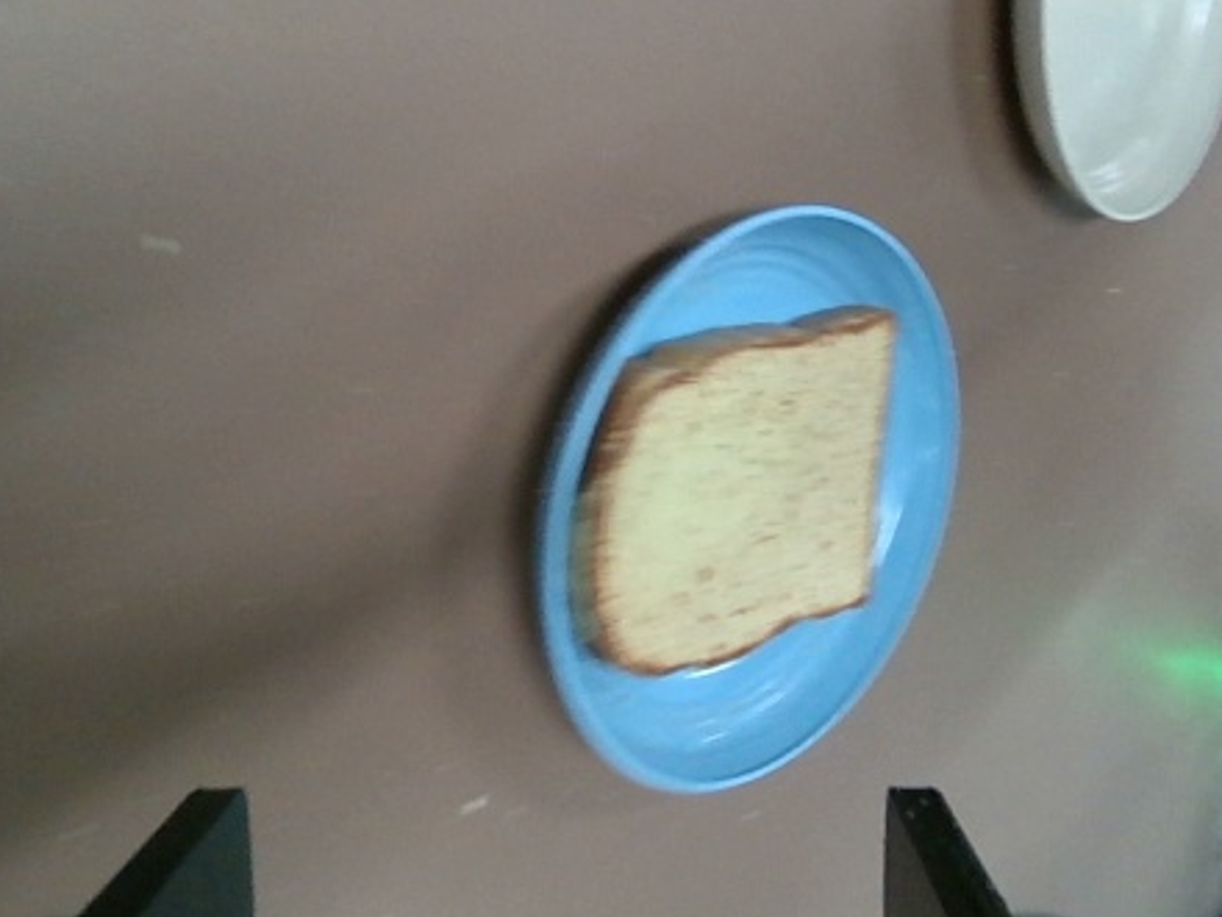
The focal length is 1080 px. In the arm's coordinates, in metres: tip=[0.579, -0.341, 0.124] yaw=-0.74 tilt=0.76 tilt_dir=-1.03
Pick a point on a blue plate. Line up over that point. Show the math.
Blue plate: pixel (720, 721)
Spot straight below the gripper: (221, 548)
Offset right in the picture ≈ 0.162 m
Offset up in the picture ≈ -0.114 m
Picture right, in the arm's axes = (cos(yaw), sin(yaw)) = (cos(-0.74), sin(-0.74)) = (0.738, -0.674)
Picture up, in the arm's axes = (-sin(yaw), cos(yaw)) = (0.674, 0.738)
Move = offset right × picture right + offset up × picture up = 0.162 × (0.738, -0.674) + (-0.114) × (0.674, 0.738) = (0.043, -0.193) m
Goal = tip + move = (0.579, -0.341) + (0.043, -0.193) = (0.622, -0.534) m
Distance to move = √(0.043² + (-0.193)²) = 0.198 m
Lined up to begin with (within 0.02 m)? 0.198 ≥ 0.02, so no
